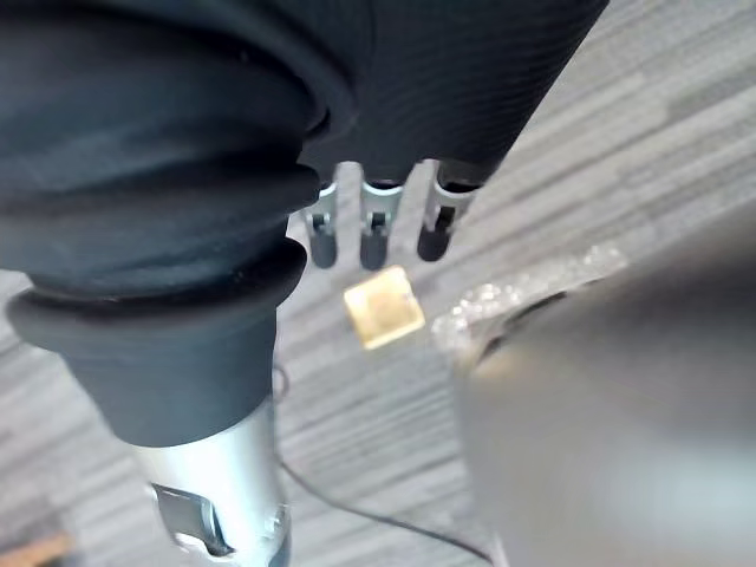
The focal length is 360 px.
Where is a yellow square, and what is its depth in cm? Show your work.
Location: (392, 310)
Edge pixels: (352, 322), (412, 294)
Size in the image = sqrt((412 - 352)^2 + (322 - 294)^2) = 66 px
Physical size ≈ 11.4 cm
Depth = focal length * physical size / size in the image = 360 * 11.4 / 66 = 62.2 cm
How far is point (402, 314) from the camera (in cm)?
60.6
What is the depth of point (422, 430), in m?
0.584
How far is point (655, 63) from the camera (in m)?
0.530
